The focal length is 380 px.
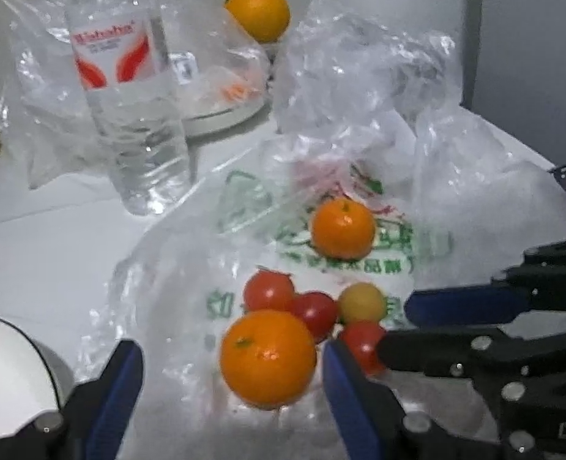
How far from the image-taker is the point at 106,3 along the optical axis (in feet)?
0.610

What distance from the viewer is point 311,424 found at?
0.517 feet

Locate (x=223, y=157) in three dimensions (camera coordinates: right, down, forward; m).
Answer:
(-0.056, -0.071, 0.354)

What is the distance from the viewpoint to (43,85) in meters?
0.267

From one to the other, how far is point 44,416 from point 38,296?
192 millimetres

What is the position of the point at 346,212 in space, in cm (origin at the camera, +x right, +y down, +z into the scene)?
(3.9, -1.1, 22.8)

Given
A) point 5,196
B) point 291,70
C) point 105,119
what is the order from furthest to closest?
point 5,196 → point 291,70 → point 105,119

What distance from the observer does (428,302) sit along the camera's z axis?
164 mm

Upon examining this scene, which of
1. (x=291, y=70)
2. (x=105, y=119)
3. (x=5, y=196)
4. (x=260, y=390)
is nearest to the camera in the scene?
(x=260, y=390)

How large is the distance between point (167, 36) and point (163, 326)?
0.951 feet

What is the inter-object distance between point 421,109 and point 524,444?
0.257 meters

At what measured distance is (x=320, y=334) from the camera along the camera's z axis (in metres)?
0.184

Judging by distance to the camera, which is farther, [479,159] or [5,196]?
[5,196]

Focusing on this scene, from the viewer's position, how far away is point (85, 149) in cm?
34.1

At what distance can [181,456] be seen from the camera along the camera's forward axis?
14.0 centimetres

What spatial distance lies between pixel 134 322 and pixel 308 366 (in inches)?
3.03

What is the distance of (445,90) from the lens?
10.53 inches

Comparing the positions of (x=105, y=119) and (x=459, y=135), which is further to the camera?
(x=459, y=135)

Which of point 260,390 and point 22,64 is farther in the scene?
point 22,64

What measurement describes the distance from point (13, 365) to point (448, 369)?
20.9 centimetres

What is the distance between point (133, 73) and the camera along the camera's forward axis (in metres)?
0.215

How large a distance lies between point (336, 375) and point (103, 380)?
6.6 cm

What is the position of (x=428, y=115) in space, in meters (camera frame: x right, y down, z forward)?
(0.115, -0.090, 0.270)
